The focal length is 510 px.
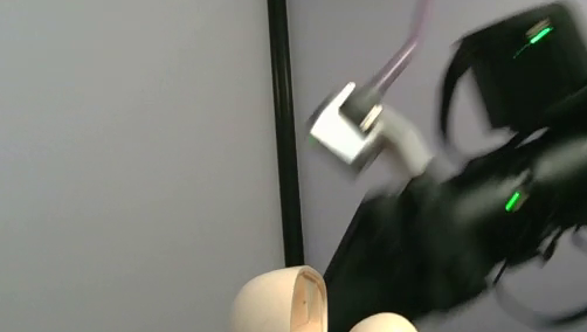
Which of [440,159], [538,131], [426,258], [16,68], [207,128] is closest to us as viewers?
[426,258]

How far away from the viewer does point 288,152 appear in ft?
3.47

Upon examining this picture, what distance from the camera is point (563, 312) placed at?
0.73 meters

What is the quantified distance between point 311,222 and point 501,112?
805 mm

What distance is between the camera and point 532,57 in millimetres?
249

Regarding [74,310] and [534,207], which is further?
[74,310]

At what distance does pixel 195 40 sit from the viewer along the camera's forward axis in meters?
0.93

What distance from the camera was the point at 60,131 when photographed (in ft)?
2.44

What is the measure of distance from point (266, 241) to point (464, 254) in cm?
82.1

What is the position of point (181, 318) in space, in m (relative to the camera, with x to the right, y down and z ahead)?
(-0.176, 0.246, 0.873)

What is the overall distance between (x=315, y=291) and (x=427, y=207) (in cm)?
12.5

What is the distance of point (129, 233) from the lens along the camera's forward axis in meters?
0.81

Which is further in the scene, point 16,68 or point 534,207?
point 16,68

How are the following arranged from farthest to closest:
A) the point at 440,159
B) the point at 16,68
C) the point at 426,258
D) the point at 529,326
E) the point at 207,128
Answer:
1. the point at 207,128
2. the point at 440,159
3. the point at 529,326
4. the point at 16,68
5. the point at 426,258

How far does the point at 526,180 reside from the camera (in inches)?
9.75

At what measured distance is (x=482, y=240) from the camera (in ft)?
0.79

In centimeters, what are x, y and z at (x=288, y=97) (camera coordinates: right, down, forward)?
(-0.7, -14.1, 106.0)

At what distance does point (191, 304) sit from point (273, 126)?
14.93 inches

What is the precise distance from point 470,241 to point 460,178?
36mm

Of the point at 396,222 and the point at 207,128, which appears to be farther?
the point at 207,128

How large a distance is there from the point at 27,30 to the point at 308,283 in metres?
0.72

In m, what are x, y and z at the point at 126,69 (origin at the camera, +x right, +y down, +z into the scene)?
(-0.250, -0.149, 0.825)

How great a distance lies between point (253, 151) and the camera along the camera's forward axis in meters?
1.02
